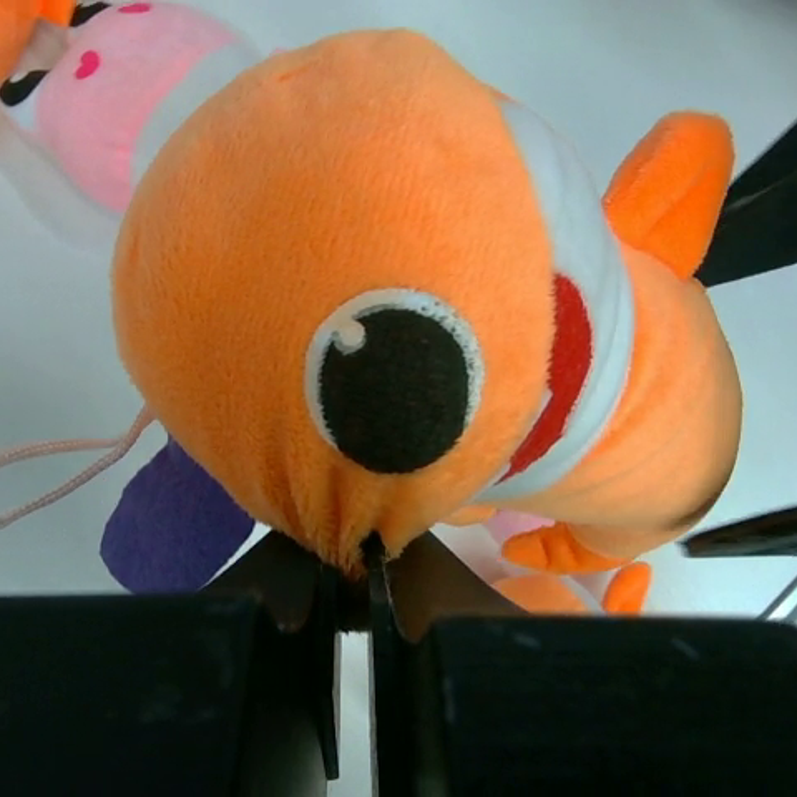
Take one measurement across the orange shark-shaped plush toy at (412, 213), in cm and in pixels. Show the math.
Real span: about 7.0 cm
Opposite edges: (406, 31), (423, 529)
Apparent span = sqrt((423 - 406)^2 + (529 - 31)^2) = 498 px
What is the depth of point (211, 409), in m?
0.087
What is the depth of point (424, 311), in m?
0.078
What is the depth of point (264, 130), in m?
0.084
